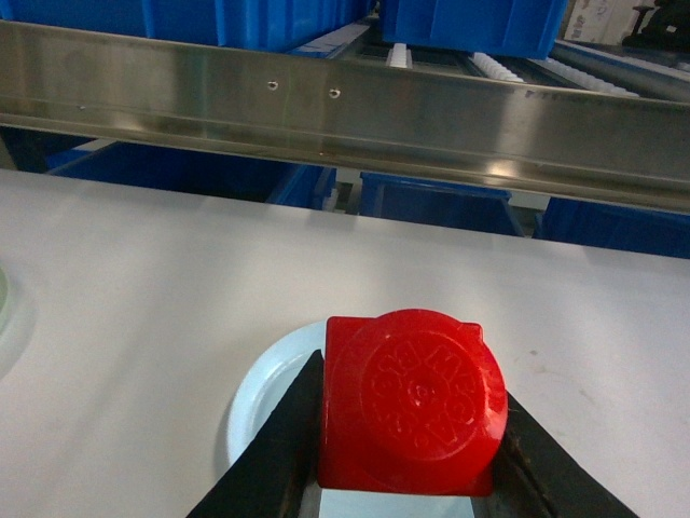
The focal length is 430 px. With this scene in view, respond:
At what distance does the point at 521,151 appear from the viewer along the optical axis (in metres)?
0.41

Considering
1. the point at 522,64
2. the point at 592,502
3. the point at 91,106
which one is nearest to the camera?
the point at 592,502

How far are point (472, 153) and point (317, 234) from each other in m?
0.19

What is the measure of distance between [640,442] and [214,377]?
13.05 inches

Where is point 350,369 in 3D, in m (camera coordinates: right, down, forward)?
(0.000, 0.017, 0.073)

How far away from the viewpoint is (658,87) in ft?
2.13

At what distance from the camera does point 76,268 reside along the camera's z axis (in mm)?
415

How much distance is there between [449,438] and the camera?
6.5cm

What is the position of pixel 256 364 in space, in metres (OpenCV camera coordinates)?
(-0.073, 0.073, 0.322)

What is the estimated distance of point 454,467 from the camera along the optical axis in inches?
2.60

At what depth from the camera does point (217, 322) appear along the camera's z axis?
14.99 inches

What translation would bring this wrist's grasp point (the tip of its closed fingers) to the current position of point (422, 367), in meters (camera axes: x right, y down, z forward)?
(0.002, -0.007, -0.031)

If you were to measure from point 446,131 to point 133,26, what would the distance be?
299 millimetres

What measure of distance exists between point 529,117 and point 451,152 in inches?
2.97

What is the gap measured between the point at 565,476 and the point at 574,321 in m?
0.40

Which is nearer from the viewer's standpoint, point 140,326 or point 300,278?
point 140,326

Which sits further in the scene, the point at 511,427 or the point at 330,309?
the point at 330,309

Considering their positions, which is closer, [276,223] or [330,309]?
[330,309]

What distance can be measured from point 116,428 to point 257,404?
9.8 cm

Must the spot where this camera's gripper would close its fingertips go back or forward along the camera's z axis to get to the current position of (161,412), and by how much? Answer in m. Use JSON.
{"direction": "forward", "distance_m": 0.211}

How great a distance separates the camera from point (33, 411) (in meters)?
0.31

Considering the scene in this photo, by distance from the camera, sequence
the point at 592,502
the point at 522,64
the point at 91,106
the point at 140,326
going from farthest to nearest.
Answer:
the point at 522,64
the point at 91,106
the point at 140,326
the point at 592,502

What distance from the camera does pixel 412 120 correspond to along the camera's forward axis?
400mm

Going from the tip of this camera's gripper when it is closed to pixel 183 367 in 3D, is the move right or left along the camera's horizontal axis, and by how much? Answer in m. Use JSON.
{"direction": "left", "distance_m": 0.145}

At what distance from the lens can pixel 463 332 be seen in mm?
75

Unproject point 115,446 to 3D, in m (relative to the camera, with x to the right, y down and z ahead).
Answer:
(-0.162, 0.123, 0.292)

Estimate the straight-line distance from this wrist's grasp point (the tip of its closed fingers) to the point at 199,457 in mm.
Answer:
244
